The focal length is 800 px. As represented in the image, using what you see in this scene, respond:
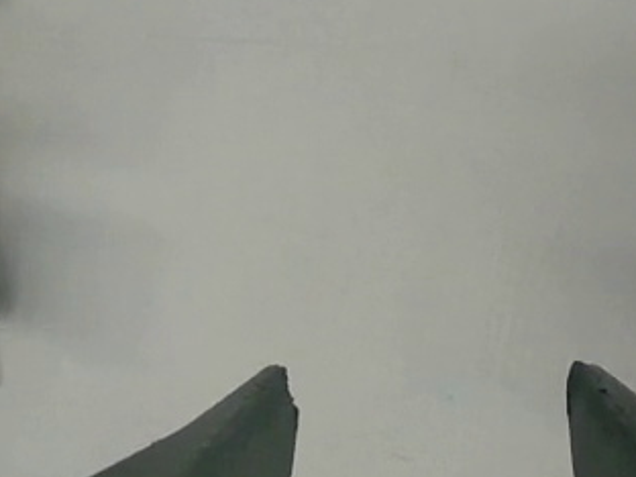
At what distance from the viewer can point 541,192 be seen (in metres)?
0.315

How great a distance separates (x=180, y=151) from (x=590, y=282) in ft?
0.741

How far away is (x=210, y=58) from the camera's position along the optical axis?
41.6 cm

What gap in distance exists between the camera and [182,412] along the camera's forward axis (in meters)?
0.417

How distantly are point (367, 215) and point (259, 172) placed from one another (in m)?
0.066

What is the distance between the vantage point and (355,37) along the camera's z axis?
0.368m

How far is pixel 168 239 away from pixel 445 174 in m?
0.162

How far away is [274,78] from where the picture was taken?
1.289ft

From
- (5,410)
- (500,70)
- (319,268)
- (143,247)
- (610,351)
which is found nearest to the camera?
(610,351)

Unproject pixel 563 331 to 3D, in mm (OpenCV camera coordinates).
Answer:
(97, 37, 306)

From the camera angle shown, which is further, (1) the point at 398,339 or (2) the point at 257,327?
(2) the point at 257,327

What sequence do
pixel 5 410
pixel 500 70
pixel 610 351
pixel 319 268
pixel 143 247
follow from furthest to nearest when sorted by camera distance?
pixel 5 410 → pixel 143 247 → pixel 319 268 → pixel 500 70 → pixel 610 351

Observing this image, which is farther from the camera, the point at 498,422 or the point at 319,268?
the point at 319,268

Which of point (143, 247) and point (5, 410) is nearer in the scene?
point (143, 247)

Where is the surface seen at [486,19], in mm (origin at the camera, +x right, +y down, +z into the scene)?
(70, -93, 333)

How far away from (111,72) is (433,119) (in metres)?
0.202

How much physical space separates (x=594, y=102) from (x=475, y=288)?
90mm

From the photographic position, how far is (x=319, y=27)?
380mm

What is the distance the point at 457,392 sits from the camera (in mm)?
330

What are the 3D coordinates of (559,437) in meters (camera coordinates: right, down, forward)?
(0.096, 0.080, 0.304)

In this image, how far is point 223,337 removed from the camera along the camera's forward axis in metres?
0.404

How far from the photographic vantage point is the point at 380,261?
35.4 centimetres

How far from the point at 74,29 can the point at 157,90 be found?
0.077 m
